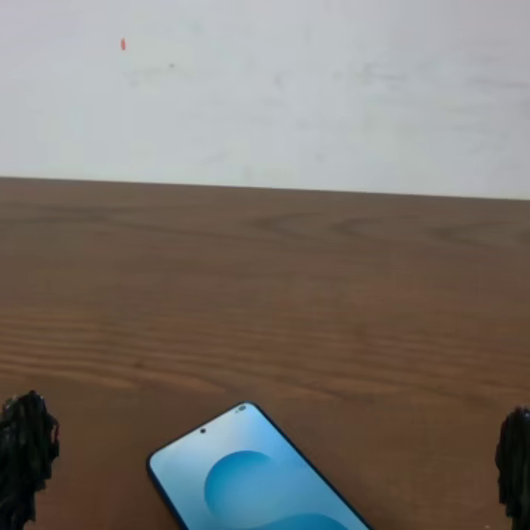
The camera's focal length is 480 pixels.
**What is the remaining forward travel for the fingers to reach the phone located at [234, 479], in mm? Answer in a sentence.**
Along where the gripper points, the separation between its tips and the phone located at [234, 479] is 108 mm.

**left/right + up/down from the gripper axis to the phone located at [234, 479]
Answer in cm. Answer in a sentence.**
To center the phone located at [234, 479] on the tool axis, the gripper moves 2.1 cm to the left and 14.2 cm down.

